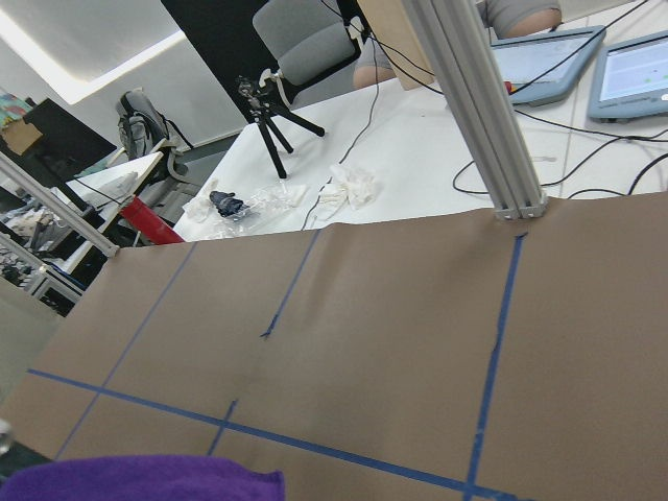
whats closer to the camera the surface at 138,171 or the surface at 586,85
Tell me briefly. The surface at 586,85 is nearer the lens.
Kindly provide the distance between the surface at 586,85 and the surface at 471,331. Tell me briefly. ~64.3 centimeters
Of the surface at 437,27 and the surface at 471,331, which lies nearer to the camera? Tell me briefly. The surface at 437,27, I think.
